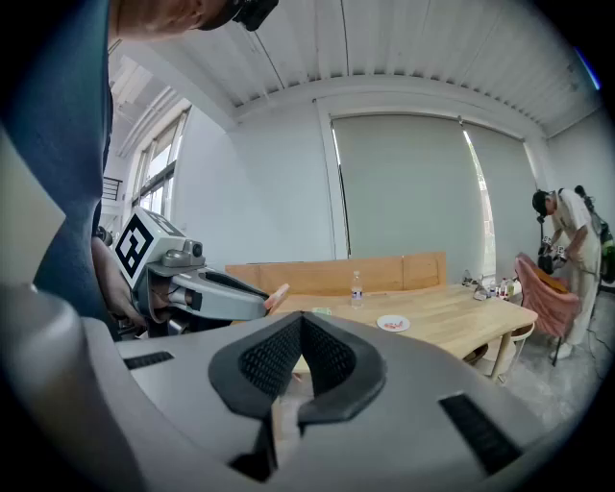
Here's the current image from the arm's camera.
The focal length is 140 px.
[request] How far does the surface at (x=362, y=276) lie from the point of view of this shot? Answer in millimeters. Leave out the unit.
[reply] 1086
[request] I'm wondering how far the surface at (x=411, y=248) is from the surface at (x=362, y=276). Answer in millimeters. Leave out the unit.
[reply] 615
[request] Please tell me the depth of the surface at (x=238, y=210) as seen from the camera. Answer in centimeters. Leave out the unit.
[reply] 141
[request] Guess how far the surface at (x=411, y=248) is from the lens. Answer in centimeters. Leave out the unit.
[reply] 122
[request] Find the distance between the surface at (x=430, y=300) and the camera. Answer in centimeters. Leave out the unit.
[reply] 72
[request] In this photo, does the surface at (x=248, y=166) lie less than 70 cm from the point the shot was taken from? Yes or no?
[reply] No
